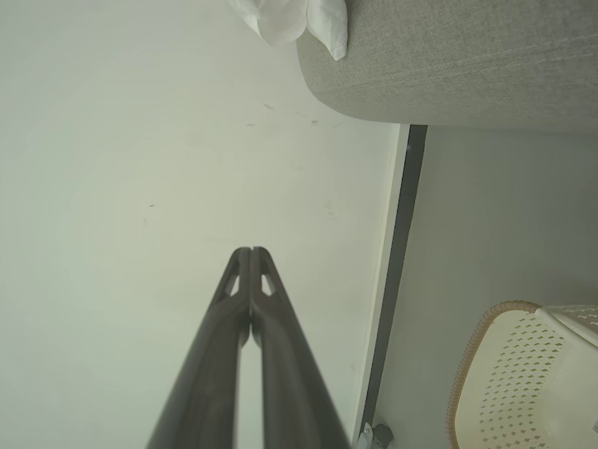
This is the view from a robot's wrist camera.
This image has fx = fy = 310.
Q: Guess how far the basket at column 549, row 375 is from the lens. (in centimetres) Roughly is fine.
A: 46cm
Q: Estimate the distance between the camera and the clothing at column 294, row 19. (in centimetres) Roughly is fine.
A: 27cm
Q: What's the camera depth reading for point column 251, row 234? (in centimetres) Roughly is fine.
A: 68cm
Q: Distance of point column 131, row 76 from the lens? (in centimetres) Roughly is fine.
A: 53cm
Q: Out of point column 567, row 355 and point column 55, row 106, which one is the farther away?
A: point column 55, row 106
